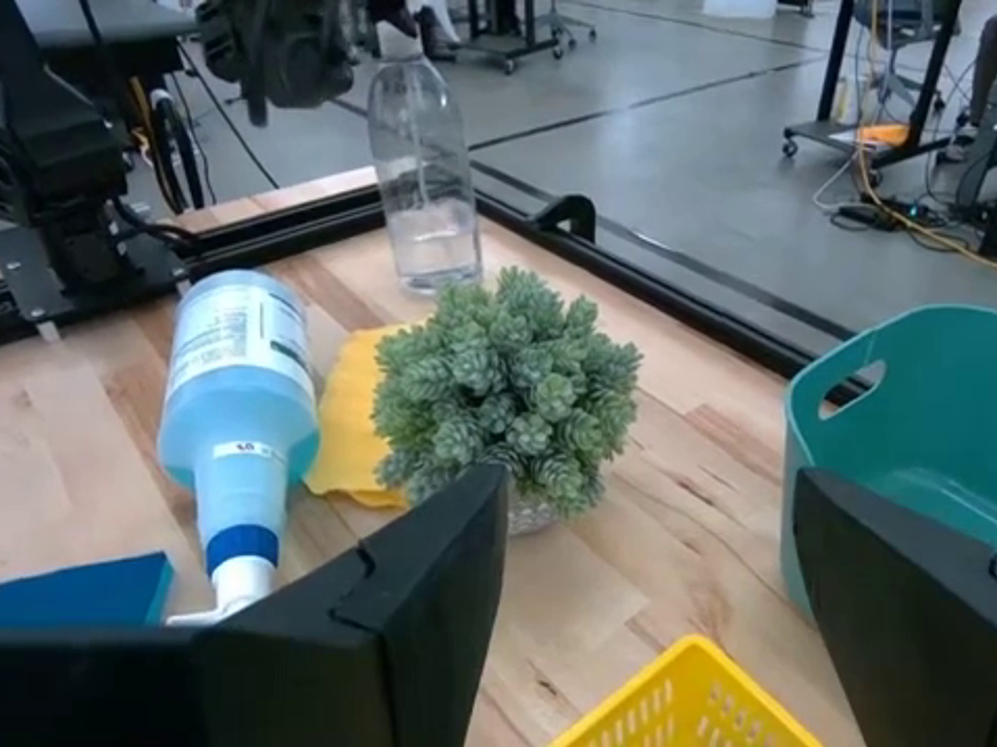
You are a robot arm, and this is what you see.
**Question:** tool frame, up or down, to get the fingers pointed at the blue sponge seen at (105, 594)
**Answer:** Move down.

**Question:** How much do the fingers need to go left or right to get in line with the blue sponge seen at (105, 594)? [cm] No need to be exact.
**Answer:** It's 27 centimeters to the left.

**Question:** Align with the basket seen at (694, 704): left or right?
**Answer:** The answer is right.

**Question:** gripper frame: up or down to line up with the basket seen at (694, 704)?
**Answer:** It's down in the gripper's frame.

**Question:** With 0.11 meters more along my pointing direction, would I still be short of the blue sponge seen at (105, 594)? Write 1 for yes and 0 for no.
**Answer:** 1

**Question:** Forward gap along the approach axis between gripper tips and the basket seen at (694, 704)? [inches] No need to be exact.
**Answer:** Approximately 5 inches.

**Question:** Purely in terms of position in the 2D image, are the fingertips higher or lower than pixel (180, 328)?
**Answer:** The fingertips are lower in the 2D image.

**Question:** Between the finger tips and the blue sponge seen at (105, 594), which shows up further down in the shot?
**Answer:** In the shot, the blue sponge seen at (105, 594) appears further down.

